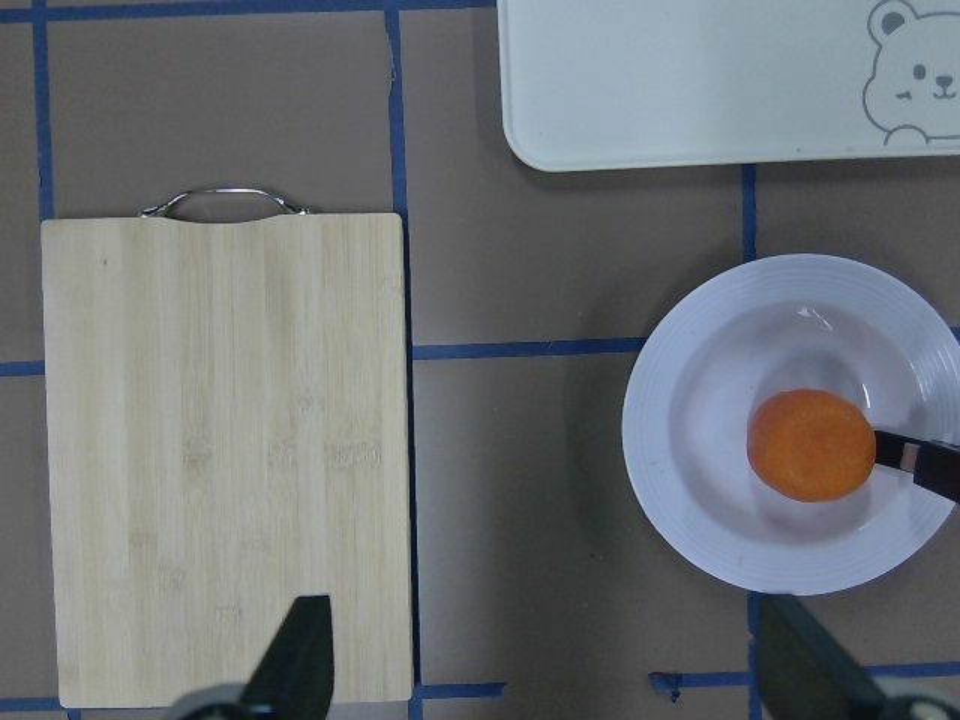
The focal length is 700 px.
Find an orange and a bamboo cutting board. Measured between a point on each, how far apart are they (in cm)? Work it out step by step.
Orange: pixel (812, 443), depth ~ 41.5 cm
Bamboo cutting board: pixel (228, 359), depth ~ 47.2 cm
Offset in the image plane ~ 37.2 cm
Depth offset = 47.2 - 41.5 = 5.7 cm
Distance = sqrt(offset in the image plane**2 + depth offset**2) = sqrt(37.2**2 + 5.7**2) = 37.6 cm
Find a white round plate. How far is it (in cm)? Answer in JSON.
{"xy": [788, 321], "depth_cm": 46.9}
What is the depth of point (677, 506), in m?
0.46
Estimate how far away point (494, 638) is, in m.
0.49
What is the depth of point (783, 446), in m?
0.42
